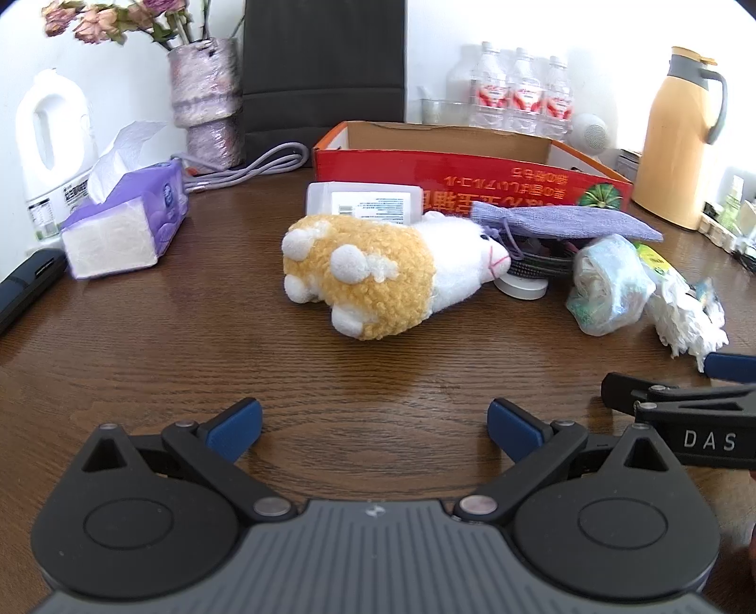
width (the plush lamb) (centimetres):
6
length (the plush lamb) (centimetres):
13
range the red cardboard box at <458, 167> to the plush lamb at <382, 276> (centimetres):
18
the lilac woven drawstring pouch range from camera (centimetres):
22
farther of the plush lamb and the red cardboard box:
red cardboard box
